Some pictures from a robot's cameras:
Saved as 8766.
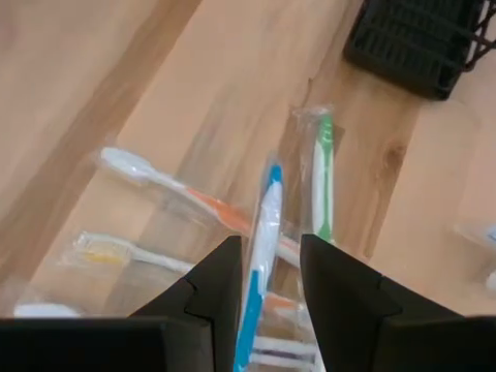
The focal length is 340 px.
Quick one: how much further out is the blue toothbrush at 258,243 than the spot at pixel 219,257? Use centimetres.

11.2 cm.

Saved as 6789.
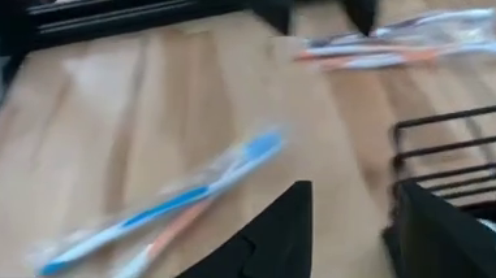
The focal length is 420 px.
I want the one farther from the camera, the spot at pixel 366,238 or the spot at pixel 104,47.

It's the spot at pixel 104,47.

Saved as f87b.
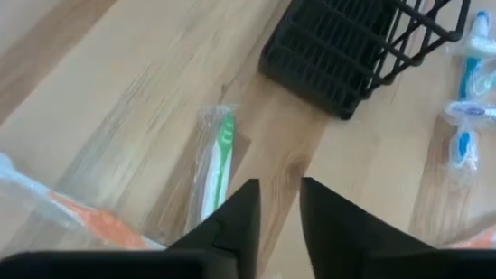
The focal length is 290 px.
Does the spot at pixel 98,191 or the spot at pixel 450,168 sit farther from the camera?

The spot at pixel 450,168 sits farther back.

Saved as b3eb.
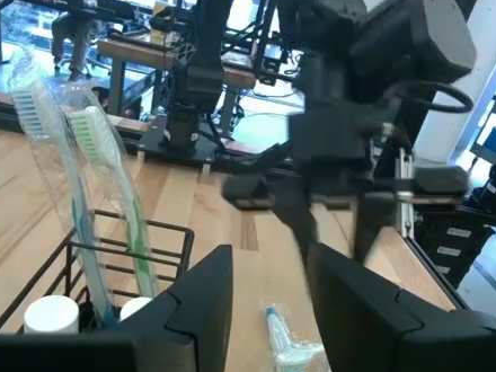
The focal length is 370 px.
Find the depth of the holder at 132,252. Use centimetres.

21.3 cm, roughly.

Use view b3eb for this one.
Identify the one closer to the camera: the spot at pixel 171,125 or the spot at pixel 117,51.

The spot at pixel 171,125, I think.

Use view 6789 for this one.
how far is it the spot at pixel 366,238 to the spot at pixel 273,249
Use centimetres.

approx 21.5 cm

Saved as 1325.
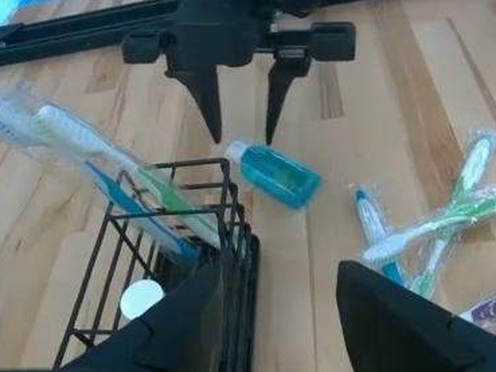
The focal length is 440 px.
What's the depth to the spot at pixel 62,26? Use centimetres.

64.4 cm from the camera.

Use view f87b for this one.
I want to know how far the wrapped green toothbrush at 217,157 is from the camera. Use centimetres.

Approximately 18.4 cm.

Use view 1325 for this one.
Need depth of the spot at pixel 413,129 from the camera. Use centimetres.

Roughly 39.1 cm from the viewpoint.

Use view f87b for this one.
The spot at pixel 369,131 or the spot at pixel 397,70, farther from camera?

The spot at pixel 369,131 sits farther back.

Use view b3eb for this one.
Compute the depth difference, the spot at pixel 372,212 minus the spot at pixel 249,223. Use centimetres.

Something like -21.9 cm.

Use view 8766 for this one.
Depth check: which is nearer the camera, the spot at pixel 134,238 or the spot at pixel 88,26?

The spot at pixel 134,238, I think.

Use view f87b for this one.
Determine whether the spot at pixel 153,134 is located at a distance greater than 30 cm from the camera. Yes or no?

No.

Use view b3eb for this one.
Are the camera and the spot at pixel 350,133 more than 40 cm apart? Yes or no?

No.

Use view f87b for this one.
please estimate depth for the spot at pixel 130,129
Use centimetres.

It's 18.2 cm away.

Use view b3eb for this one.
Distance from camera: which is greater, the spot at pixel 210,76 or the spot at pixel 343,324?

That's the spot at pixel 210,76.

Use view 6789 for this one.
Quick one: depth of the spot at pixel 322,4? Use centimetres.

Somewhere near 48.5 cm.

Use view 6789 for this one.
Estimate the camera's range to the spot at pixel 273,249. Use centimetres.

Around 7.0 cm.

